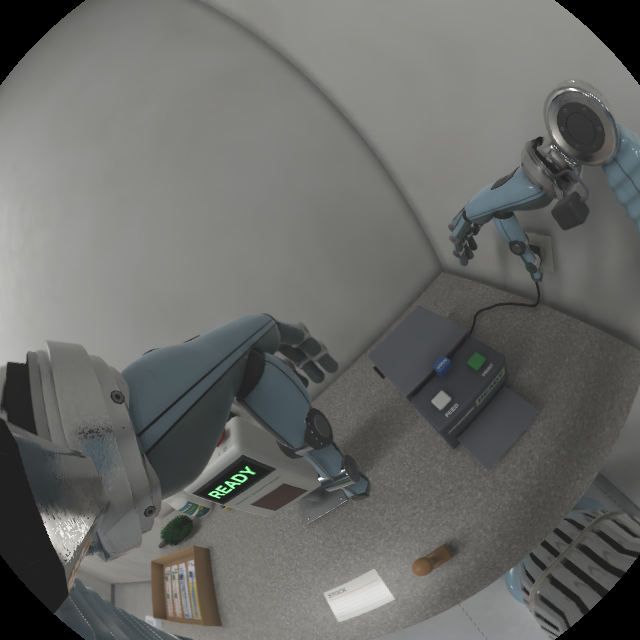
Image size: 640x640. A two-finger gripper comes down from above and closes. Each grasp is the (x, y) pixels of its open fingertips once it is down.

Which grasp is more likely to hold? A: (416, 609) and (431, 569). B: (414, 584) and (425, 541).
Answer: B

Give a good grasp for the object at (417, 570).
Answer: [[418, 551], [435, 576]]

